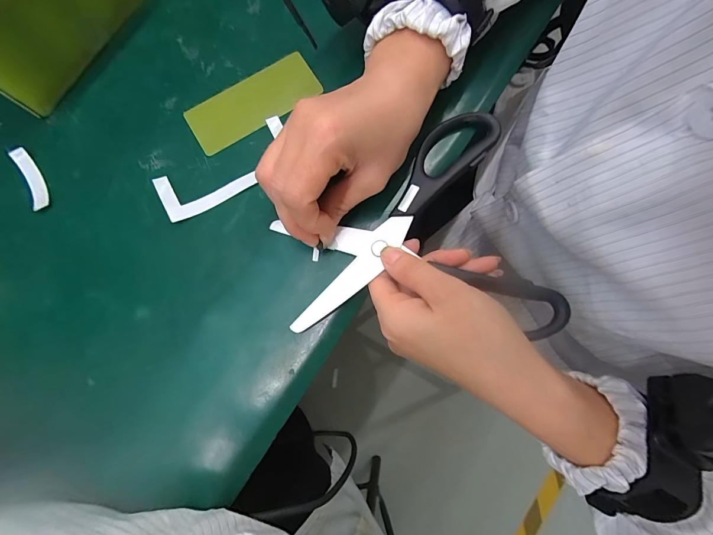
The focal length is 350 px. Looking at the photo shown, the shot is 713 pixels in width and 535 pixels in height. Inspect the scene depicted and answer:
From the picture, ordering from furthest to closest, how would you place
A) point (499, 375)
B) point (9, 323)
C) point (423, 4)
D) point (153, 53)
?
point (153, 53), point (9, 323), point (423, 4), point (499, 375)

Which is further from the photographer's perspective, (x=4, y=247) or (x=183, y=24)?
(x=183, y=24)

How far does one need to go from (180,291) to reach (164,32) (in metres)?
0.200

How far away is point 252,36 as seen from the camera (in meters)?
0.266

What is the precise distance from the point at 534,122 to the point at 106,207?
0.293 m

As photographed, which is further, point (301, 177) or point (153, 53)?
point (153, 53)

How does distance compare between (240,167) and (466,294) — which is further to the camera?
(240,167)

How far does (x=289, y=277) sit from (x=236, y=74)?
0.159m

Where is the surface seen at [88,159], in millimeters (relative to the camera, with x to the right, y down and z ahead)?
(-193, -78, 249)

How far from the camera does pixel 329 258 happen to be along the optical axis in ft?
0.758

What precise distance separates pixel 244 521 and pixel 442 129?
0.899ft

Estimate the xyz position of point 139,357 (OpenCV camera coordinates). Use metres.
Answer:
(-0.141, 0.058, 0.224)

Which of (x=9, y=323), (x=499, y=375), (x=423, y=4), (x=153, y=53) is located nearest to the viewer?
(x=499, y=375)

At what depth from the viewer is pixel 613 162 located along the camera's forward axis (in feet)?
0.594

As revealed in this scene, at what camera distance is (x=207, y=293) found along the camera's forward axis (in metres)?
0.232

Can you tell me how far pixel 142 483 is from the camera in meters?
0.200

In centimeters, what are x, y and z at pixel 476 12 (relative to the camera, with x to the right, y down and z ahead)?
(7.2, -15.3, 20.8)

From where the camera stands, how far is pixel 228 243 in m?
0.235

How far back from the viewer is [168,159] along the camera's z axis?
0.814 ft

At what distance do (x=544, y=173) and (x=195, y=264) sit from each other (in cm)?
23.1

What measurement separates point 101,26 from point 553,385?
0.372 m

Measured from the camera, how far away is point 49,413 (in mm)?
214

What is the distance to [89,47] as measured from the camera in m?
0.252
